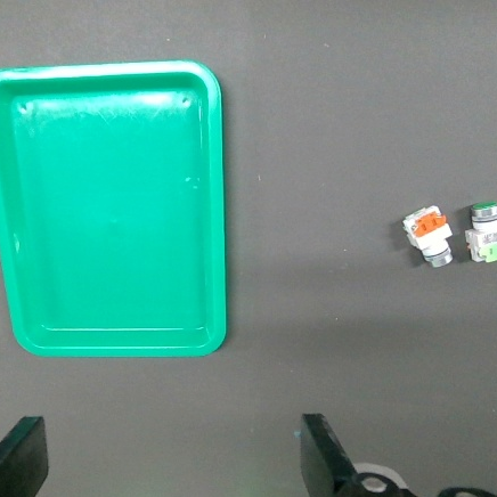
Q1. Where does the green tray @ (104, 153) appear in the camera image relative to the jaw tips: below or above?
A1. above

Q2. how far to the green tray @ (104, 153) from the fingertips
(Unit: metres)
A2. 0.410 metres

